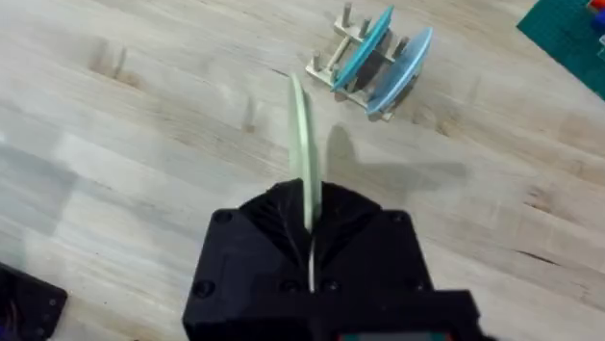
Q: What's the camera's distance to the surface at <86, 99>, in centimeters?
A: Roughly 48.3 centimeters from the viewpoint.
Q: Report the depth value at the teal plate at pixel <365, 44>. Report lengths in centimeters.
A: Approximately 34.6 centimeters.
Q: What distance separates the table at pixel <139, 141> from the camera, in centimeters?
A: Roughly 47.8 centimeters from the viewpoint.
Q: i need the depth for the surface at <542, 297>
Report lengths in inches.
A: 17.4 inches or so.
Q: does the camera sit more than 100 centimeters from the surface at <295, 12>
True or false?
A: false
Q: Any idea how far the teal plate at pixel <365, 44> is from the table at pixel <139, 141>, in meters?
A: Roughly 0.323 meters.
